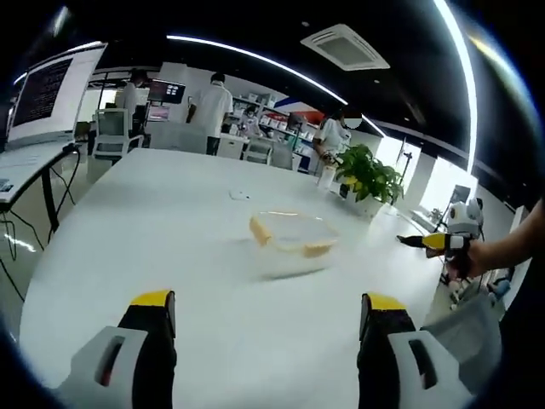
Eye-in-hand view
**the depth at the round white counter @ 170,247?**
roughly 27.8 centimetres

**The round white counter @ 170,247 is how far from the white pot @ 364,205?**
roughly 81.3 centimetres

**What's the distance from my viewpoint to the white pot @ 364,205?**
roughly 78.3 centimetres

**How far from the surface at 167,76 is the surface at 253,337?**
roughly 578.2 centimetres

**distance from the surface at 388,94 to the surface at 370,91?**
roughly 45.9 centimetres

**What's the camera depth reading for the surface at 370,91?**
roughly 294.9 centimetres

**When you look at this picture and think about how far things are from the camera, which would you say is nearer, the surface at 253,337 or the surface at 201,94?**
the surface at 253,337

